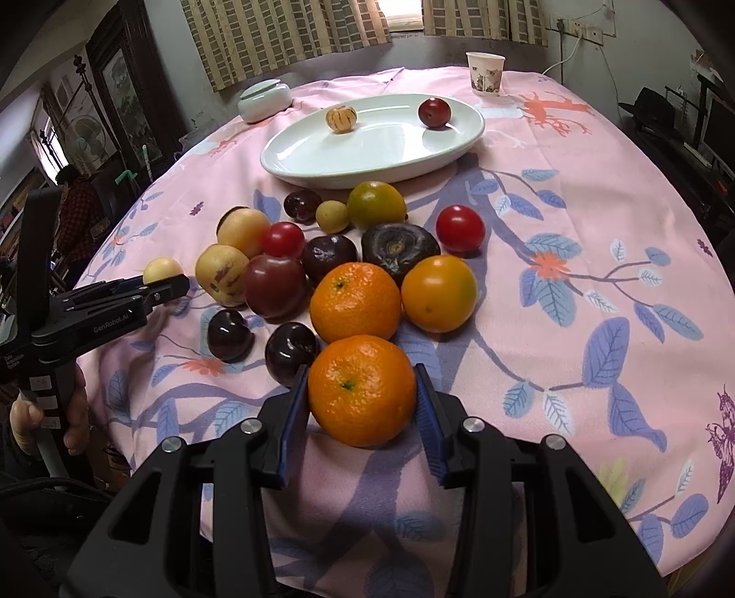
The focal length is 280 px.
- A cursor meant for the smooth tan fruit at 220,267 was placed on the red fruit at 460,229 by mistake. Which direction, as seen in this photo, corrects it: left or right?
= left
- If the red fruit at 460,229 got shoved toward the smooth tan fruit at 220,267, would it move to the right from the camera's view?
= no
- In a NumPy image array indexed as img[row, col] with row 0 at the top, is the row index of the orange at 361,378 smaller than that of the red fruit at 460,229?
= no
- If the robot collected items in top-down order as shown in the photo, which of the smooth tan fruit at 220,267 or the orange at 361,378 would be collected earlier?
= the smooth tan fruit
